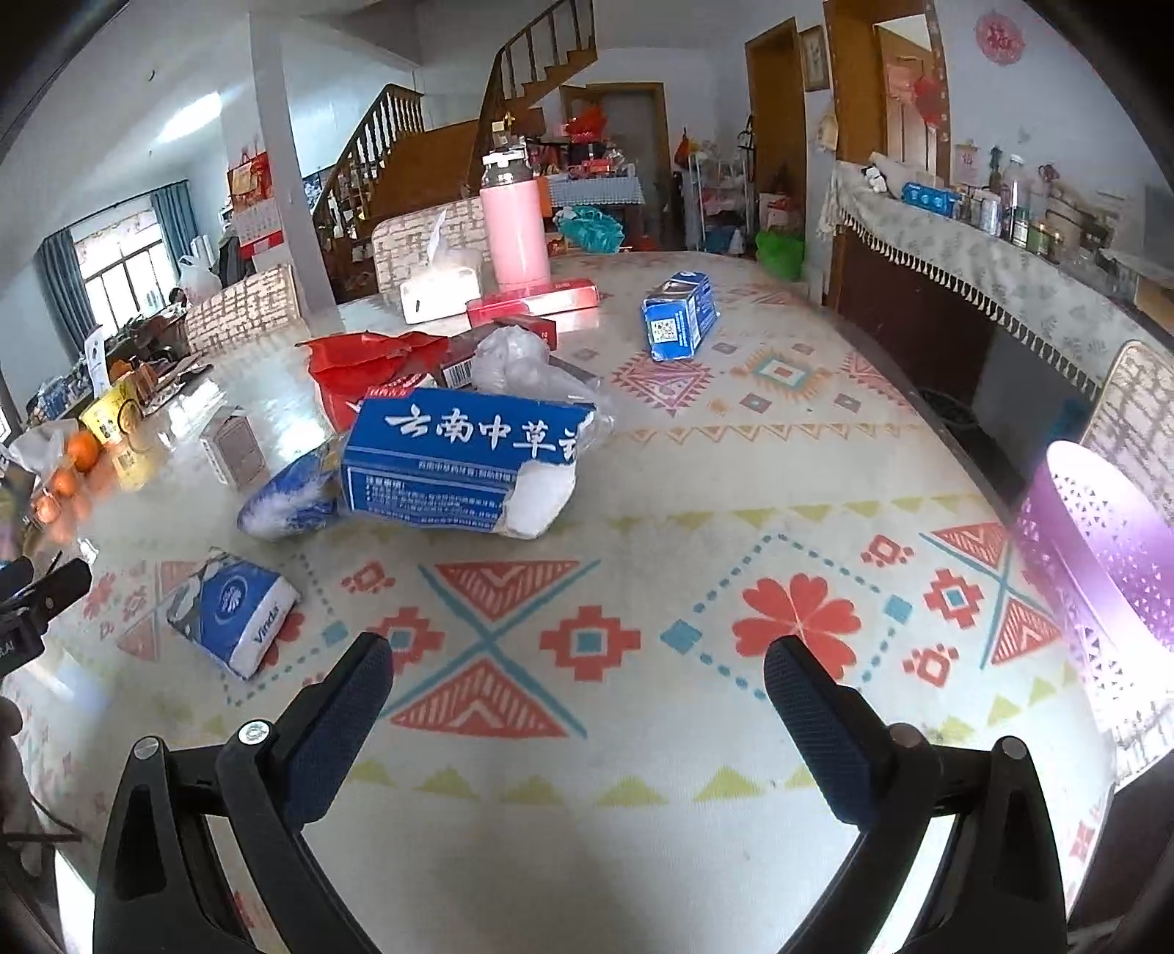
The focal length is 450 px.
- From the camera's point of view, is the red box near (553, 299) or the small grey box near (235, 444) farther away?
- It would be the red box.
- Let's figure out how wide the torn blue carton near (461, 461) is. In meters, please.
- About 0.062 meters across.
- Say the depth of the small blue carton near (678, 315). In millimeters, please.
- Close to 299 millimeters.
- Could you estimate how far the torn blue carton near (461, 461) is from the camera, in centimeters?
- 17.8 centimeters, roughly.
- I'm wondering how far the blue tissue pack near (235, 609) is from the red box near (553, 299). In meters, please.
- Approximately 0.398 meters.
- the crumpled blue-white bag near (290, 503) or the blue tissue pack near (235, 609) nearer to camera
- That would be the blue tissue pack.
